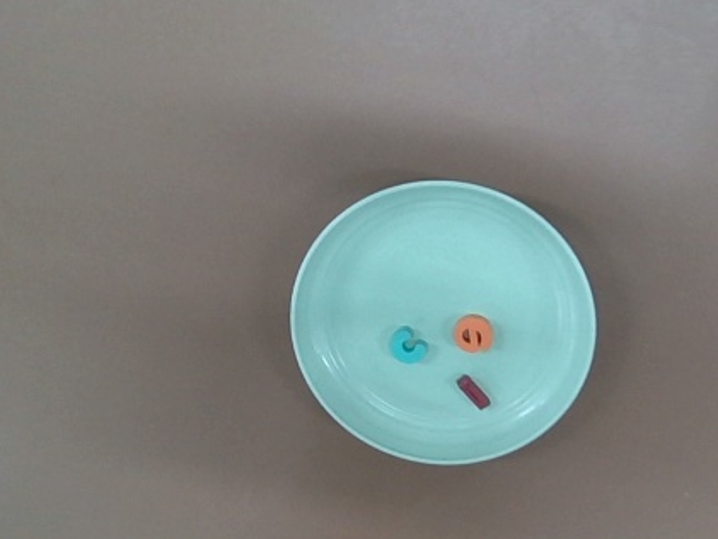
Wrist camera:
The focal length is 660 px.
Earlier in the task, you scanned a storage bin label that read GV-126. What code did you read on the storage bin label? It was GV-126.
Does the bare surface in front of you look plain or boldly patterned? It looks plain, with no bold pattern.
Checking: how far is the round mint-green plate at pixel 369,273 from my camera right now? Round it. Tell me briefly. Estimated at 44 cm.
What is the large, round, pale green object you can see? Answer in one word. Plate
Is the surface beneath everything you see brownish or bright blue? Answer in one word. Brownish
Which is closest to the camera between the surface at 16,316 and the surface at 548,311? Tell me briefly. The surface at 548,311 is closer.
